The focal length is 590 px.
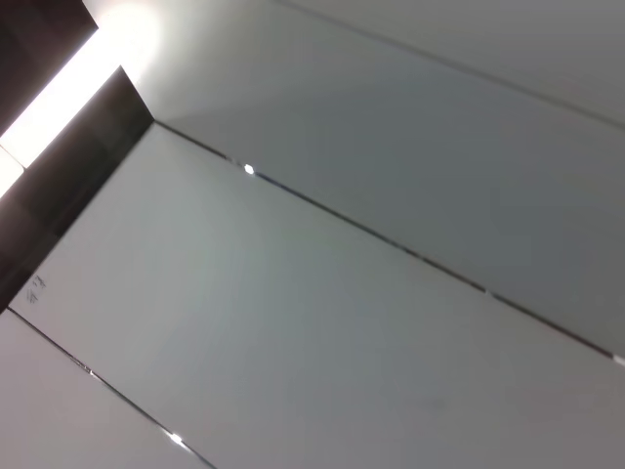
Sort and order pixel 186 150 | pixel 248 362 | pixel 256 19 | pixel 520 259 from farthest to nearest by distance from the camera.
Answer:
pixel 186 150
pixel 248 362
pixel 520 259
pixel 256 19

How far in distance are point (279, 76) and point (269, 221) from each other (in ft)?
0.999

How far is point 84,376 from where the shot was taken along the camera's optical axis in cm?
88.3

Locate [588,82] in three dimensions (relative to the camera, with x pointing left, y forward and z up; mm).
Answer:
(-210, 465, 119)

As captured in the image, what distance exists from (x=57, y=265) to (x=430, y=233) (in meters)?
0.605

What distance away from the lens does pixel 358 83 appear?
2.043 feet

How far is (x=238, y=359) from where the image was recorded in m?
0.868

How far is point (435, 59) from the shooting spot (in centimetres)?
53.2

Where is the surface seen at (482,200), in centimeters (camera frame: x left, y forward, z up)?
(-18.7, 67.8, 4.0)

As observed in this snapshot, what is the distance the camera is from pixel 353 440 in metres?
0.800

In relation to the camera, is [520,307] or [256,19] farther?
[520,307]

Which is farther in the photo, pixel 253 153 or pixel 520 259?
pixel 253 153

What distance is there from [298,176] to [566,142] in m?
0.449

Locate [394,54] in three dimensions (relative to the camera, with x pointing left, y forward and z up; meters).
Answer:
(-0.070, 0.555, 0.170)

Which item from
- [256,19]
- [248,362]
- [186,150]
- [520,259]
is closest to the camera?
[256,19]

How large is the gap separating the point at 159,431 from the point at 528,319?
1.770 feet

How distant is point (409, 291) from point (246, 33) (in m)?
0.429

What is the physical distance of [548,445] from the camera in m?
0.760

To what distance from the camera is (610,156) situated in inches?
20.37

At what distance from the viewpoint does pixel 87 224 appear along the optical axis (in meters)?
0.999

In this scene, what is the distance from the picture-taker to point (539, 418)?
77.4cm

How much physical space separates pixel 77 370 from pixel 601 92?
0.782 meters
